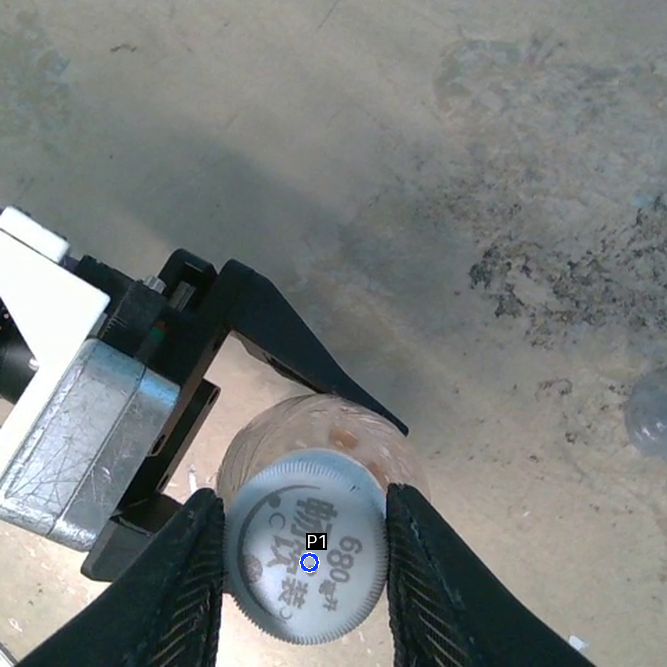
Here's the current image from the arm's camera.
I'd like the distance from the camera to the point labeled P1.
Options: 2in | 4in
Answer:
4in
